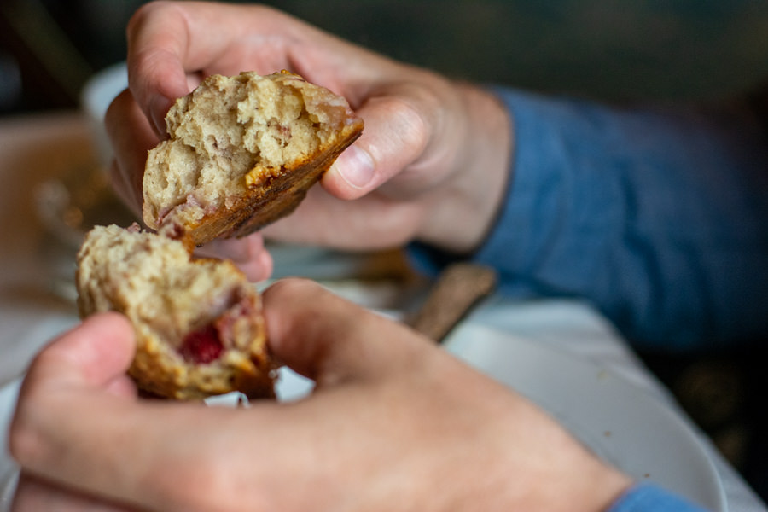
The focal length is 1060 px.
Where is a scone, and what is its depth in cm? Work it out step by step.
Pixel: (241, 154)
Endpoints: (142, 213), (342, 97)
Span in the image = √((342 − 142)² + (213 − 97)²) = 231 px
Real span ≈ 6.3 cm
Distance = focal length × real span ÷ span in the image = 1060 × 6.3 ÷ 231 = 28.9 cm
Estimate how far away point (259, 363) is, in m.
0.251
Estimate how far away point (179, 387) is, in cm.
24.8
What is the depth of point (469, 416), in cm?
23.1
